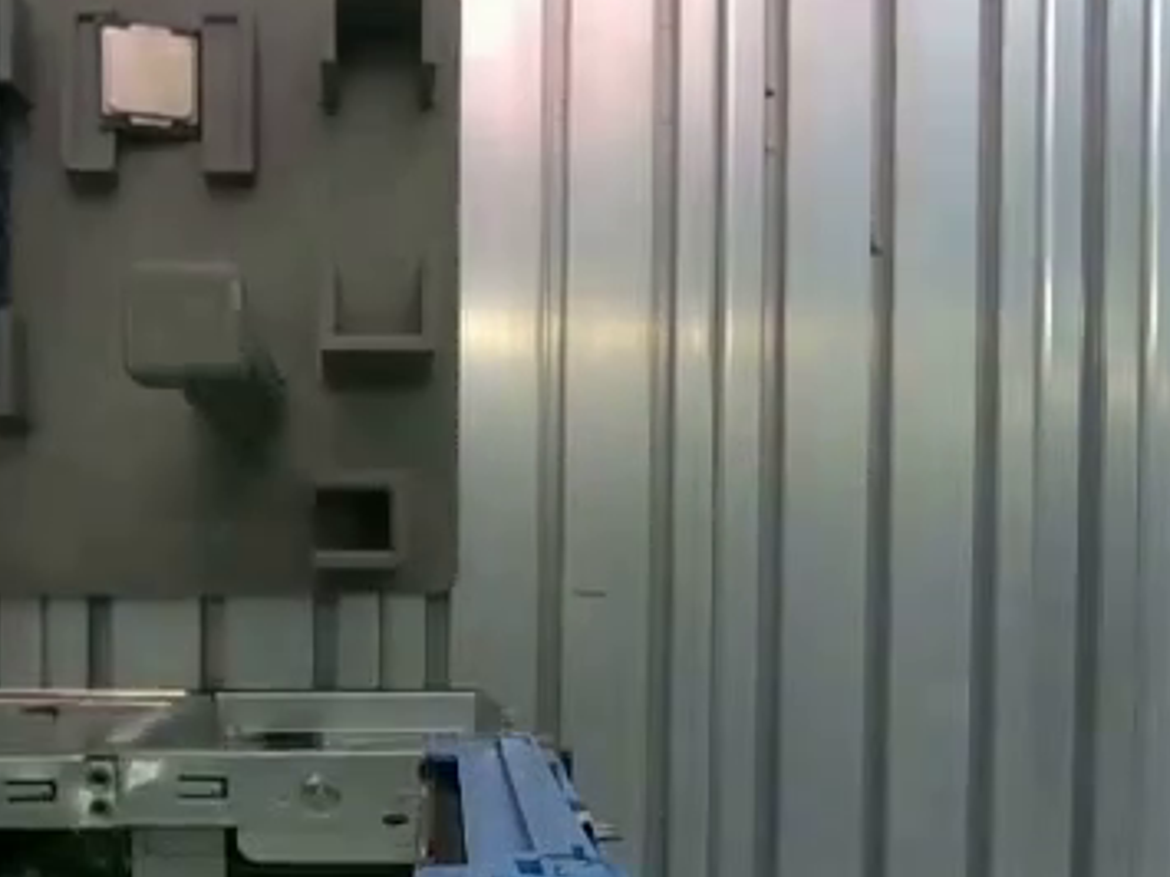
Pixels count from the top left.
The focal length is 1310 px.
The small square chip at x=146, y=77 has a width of 32 mm.
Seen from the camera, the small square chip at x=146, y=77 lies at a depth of 445 mm.
